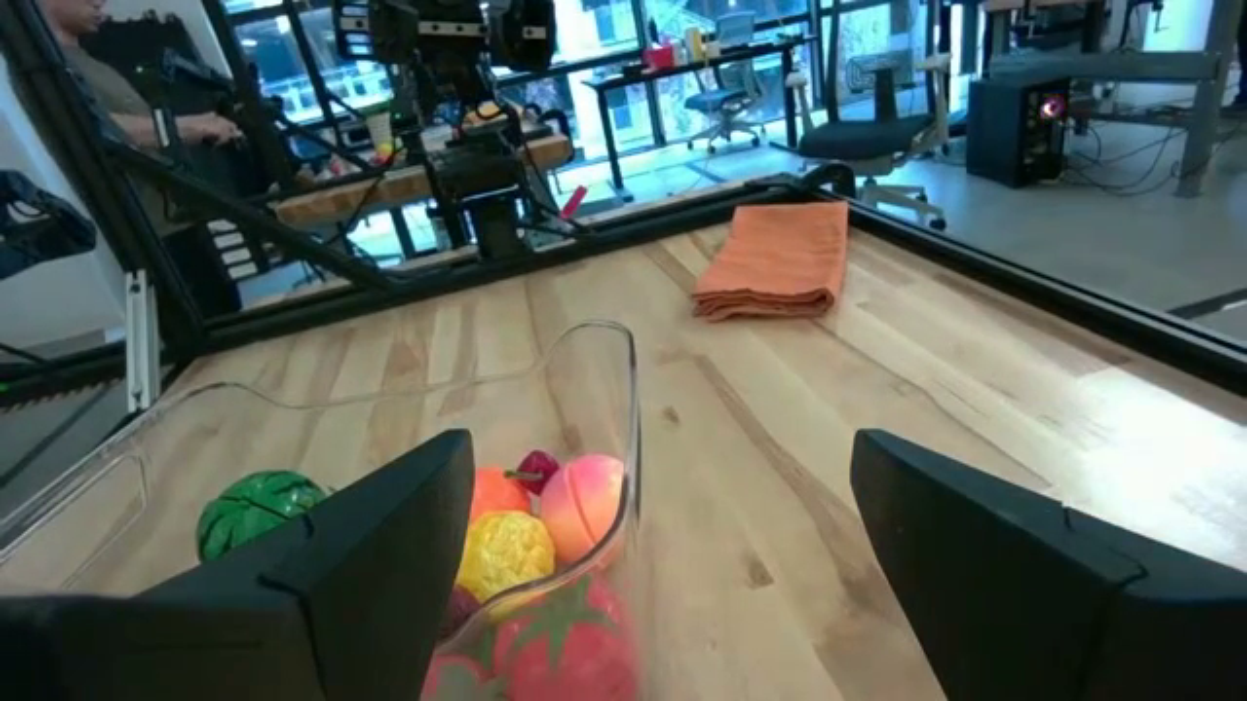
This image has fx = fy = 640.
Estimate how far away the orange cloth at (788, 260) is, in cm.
57.4
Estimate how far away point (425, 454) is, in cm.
9.2
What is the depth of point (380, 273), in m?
0.731
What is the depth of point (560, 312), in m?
0.615
